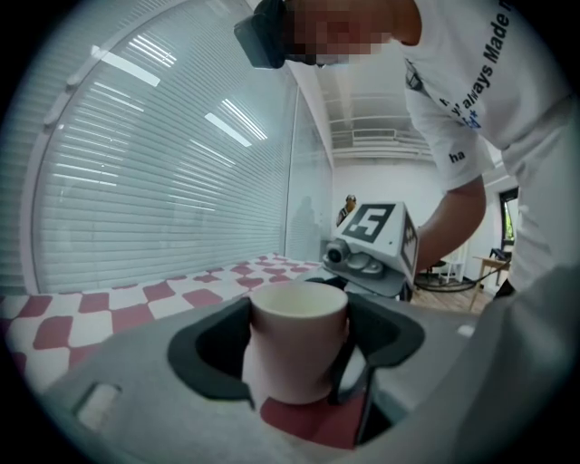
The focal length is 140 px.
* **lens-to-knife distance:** No knife in view
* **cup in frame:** Yes
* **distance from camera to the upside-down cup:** Upside-down cup not visible
